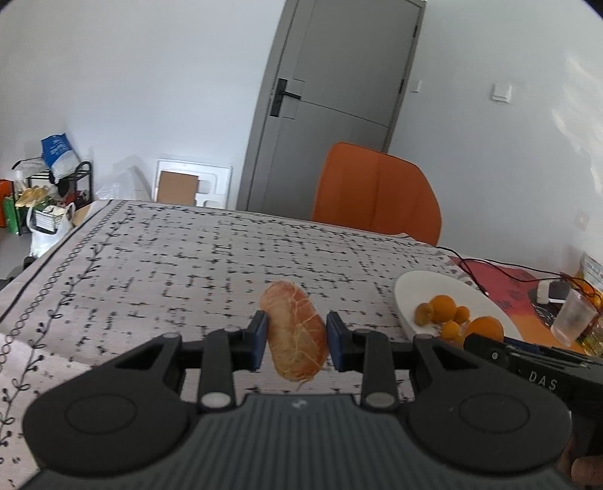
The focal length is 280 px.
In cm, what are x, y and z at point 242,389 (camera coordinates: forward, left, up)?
(19.8, 4.4, -10.8)

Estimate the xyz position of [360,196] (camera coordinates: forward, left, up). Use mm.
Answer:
(807, -181, 163)

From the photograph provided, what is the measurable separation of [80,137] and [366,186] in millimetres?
1760

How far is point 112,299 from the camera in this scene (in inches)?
9.18

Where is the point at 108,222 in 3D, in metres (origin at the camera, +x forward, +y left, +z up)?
(0.355, 0.290, 0.044)

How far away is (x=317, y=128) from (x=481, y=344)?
1.652 meters

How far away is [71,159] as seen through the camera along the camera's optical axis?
123.9cm

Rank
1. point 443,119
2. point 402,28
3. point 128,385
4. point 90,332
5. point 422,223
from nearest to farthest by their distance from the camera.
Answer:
1. point 128,385
2. point 90,332
3. point 422,223
4. point 443,119
5. point 402,28

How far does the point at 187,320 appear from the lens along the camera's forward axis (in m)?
0.241

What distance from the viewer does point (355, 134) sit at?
1.666 meters

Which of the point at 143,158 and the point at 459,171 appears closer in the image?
the point at 459,171

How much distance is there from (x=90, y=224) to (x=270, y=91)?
1.423 metres

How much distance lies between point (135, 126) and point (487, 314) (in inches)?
72.24

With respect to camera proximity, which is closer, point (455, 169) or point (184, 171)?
point (455, 169)

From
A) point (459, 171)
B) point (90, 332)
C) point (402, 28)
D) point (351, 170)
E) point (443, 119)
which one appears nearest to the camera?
point (90, 332)

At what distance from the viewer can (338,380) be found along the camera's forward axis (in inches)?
9.01

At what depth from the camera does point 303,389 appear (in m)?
0.212

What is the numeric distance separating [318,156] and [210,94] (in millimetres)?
770

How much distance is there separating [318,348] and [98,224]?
0.390 metres

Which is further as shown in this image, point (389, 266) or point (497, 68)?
point (497, 68)

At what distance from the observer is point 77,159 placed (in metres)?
1.296

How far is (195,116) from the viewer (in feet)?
4.674

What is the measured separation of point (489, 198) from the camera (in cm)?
94.6
